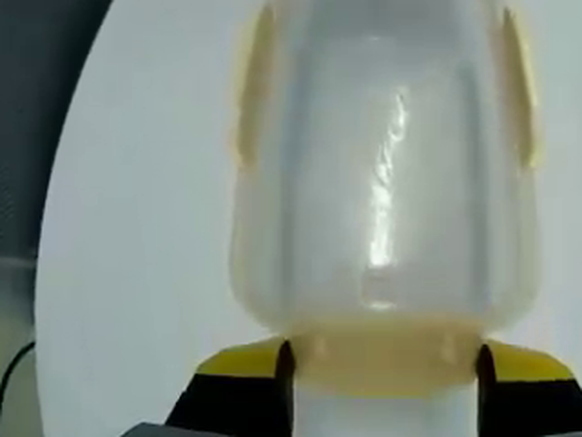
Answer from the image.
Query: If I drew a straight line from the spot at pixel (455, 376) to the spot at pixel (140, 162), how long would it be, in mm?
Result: 212 mm.
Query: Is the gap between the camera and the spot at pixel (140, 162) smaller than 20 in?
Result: Yes.
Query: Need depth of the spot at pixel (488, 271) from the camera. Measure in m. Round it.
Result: 0.17 m.
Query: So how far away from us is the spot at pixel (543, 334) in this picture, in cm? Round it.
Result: 16 cm.
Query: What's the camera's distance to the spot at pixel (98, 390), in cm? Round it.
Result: 21 cm.
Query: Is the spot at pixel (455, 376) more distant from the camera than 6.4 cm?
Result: Yes.
